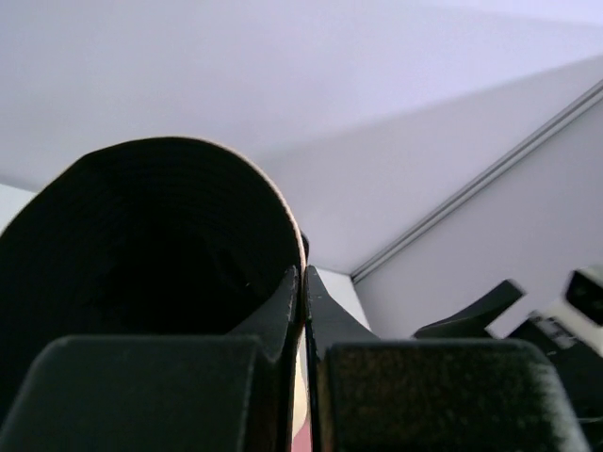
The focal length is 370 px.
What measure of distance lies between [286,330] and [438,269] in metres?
1.00

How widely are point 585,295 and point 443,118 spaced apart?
0.52 m

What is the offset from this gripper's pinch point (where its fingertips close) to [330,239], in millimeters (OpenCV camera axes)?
(77, 25, 834)

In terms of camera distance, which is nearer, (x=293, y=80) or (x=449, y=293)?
(x=293, y=80)

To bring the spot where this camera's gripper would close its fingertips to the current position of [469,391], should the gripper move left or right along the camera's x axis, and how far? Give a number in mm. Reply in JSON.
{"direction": "right", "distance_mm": 17}

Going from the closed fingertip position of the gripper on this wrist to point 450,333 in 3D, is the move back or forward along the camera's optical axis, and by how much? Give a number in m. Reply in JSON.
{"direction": "forward", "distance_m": 0.181}

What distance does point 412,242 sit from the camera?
1.07 metres

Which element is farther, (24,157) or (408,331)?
(408,331)

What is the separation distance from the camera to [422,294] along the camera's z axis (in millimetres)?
1018

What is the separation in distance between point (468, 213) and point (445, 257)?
133mm

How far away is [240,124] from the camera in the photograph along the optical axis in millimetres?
633

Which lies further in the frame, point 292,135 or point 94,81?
point 292,135

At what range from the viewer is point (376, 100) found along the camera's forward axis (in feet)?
2.20

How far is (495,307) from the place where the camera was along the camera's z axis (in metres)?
0.34

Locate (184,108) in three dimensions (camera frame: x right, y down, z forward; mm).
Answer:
(-183, -179, 580)

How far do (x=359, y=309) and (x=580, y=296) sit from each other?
0.77 m

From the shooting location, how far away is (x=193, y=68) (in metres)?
0.54

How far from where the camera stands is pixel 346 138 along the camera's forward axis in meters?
0.72

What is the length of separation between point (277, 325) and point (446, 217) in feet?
3.35

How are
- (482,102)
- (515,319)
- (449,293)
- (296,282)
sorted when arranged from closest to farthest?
(296,282) < (482,102) < (515,319) < (449,293)

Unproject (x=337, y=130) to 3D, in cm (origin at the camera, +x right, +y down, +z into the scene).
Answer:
(6.8, -17.6, 70.1)

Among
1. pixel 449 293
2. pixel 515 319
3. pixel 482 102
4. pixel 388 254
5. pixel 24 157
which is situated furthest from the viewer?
pixel 388 254

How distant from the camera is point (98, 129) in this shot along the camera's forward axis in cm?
56.8

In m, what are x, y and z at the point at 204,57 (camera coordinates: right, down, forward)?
(-0.138, -0.235, 0.528)

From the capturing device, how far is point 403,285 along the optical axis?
41.89 inches

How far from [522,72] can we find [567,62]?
100 mm

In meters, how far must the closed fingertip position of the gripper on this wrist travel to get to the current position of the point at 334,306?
0.05
